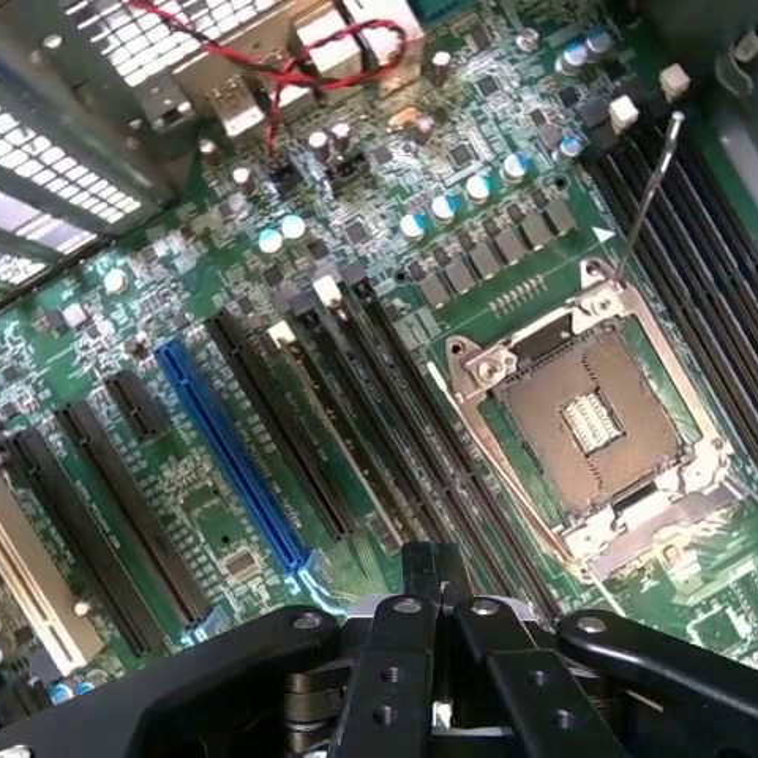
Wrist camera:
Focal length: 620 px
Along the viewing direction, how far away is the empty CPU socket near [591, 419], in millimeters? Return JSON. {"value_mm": 224}
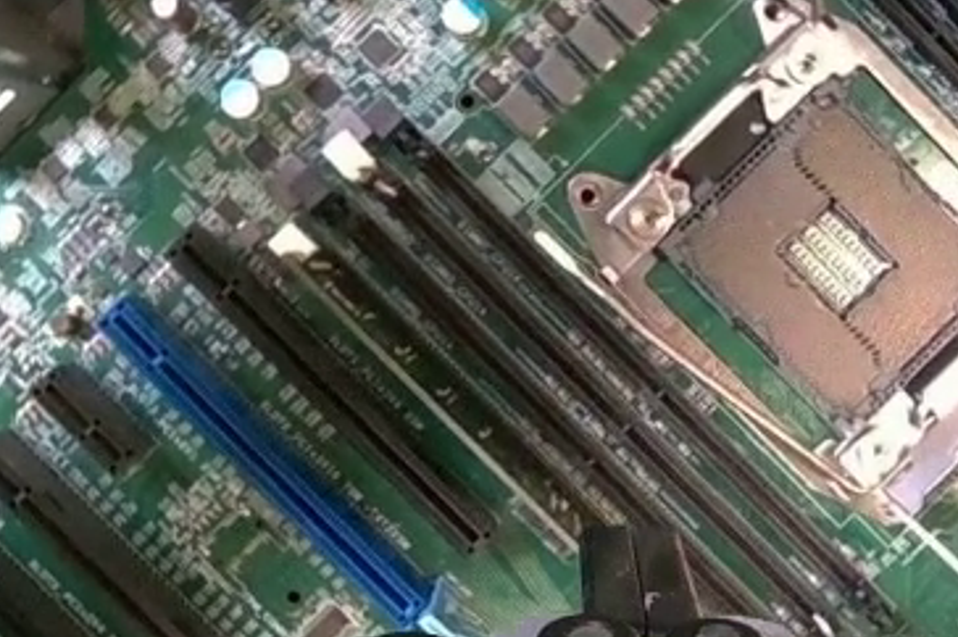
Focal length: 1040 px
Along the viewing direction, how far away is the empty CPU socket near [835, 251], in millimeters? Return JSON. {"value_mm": 223}
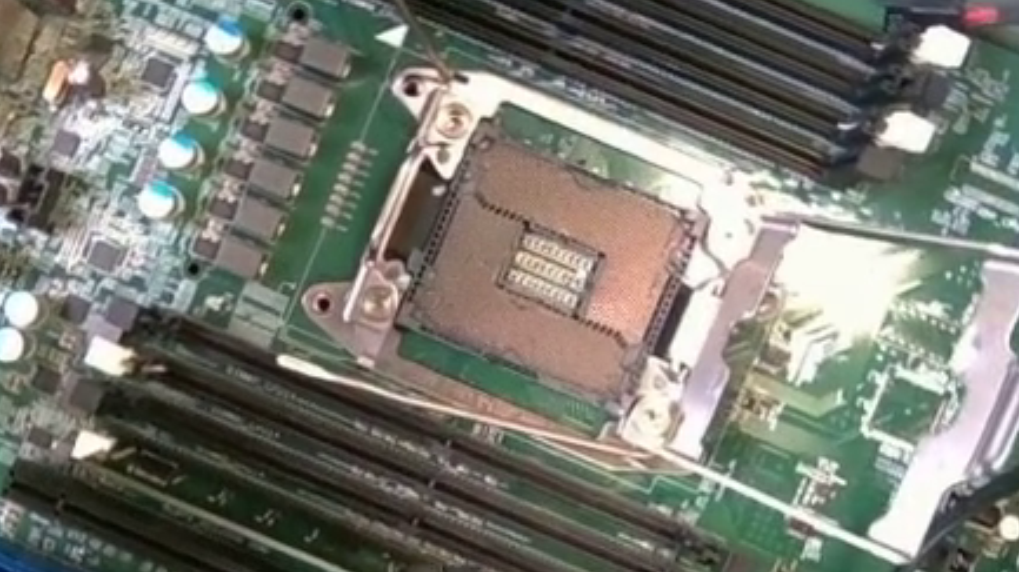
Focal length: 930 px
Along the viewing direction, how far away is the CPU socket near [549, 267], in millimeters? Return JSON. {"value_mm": 222}
